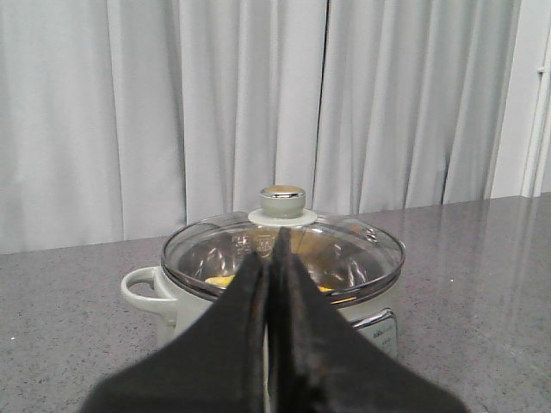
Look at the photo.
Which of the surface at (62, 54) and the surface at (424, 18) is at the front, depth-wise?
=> The surface at (62, 54).
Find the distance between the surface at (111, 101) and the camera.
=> Around 738 mm.
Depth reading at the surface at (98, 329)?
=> Around 527 mm.
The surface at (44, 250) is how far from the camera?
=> Around 758 mm.
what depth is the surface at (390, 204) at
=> Around 1039 mm.
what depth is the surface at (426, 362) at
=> Around 477 mm.
